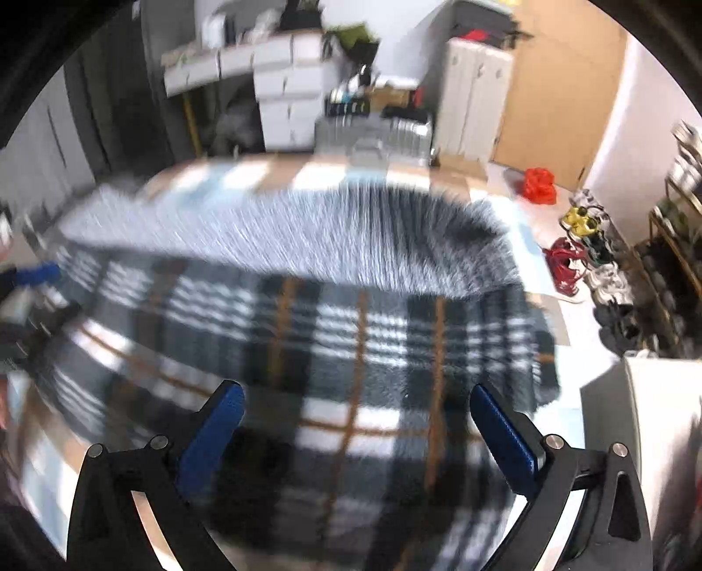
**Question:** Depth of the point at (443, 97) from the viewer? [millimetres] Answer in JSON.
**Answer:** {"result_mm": 842}

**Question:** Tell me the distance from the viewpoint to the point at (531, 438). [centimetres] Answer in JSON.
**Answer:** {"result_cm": 6.5}

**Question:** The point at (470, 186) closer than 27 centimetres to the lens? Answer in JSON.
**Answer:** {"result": false}

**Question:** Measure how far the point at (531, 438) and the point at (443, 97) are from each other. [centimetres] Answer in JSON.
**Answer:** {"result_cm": 122.4}

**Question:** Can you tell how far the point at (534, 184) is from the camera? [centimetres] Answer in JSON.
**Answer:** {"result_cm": 109.7}

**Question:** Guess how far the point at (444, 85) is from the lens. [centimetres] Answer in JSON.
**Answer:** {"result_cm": 79.8}

